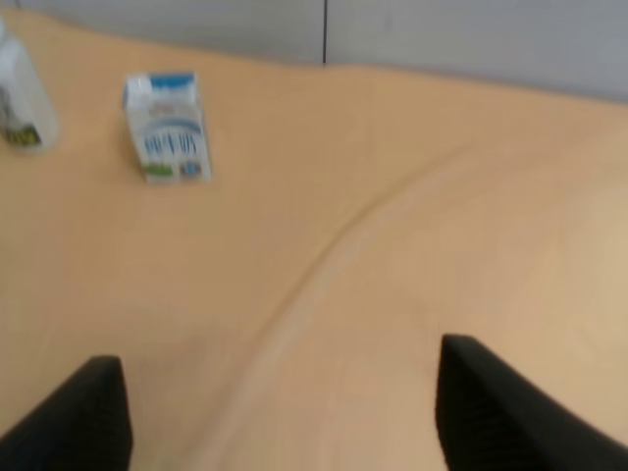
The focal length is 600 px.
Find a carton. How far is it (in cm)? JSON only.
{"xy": [168, 129], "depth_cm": 53.0}
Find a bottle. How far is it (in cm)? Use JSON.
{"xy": [18, 98], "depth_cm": 55.5}
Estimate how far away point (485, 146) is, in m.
0.63
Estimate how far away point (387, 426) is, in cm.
45.4
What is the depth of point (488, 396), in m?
0.10
